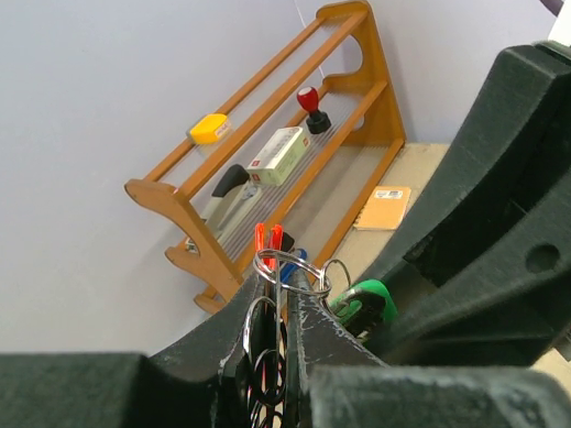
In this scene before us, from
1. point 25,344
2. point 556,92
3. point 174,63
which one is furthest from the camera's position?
point 174,63

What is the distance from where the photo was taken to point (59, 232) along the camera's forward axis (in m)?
0.586

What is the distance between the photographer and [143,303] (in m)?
0.692

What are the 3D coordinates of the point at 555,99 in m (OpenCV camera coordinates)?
(0.076, -0.032, 0.117)

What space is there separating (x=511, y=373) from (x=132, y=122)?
0.672m

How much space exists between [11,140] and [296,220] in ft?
1.592

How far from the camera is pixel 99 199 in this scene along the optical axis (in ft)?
2.038

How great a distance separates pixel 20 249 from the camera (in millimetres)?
554

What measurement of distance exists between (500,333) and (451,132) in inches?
31.83

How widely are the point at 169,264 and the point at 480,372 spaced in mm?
722

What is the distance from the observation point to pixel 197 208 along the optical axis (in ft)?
2.335

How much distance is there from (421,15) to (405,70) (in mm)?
117

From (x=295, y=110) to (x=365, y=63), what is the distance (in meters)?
0.164

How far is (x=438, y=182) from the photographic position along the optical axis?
14.0 centimetres

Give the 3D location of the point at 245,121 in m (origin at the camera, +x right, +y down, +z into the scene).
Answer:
(-0.051, -0.119, 0.554)

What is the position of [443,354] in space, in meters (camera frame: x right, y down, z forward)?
(0.053, 0.047, 0.141)

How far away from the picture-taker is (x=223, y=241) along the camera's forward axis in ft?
2.051

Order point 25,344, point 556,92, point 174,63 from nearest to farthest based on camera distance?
point 556,92 → point 25,344 → point 174,63

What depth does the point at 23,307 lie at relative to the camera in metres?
0.564

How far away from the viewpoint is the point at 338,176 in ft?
2.936

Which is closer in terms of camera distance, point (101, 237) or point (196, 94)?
point (101, 237)

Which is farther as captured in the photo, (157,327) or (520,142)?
(157,327)
